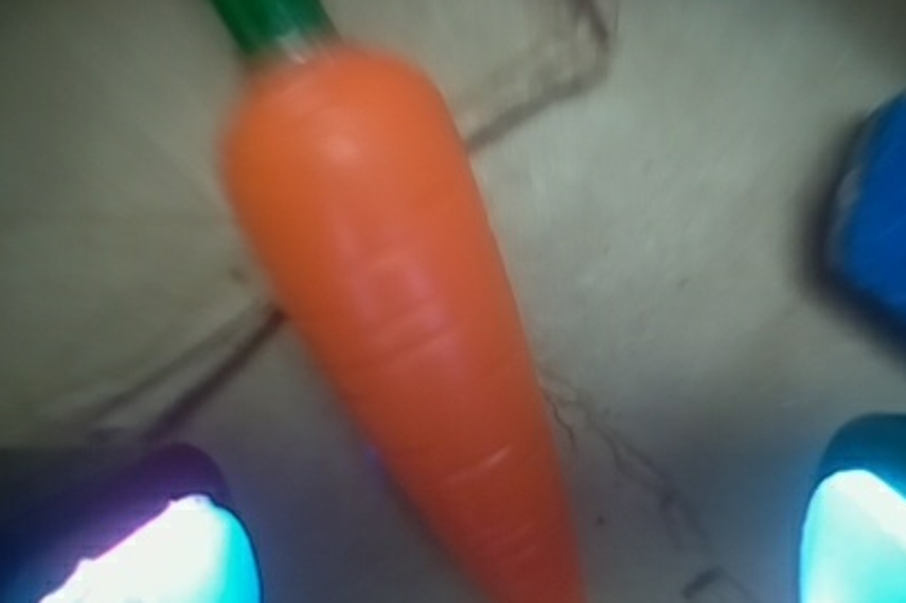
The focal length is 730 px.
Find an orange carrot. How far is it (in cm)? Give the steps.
Pixel: (351, 182)
Edge pixels: (265, 269), (475, 181)
Apparent size = sqrt((475 - 265)^2 + (269 - 181)^2) = 228 px
Actual size: about 2.7 cm
Distance = focal length * actual size / apparent size = 730 * 2.7 / 228 = 8.6 cm
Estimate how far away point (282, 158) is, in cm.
8.0
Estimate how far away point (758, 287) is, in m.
0.111
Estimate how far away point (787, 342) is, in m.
0.111
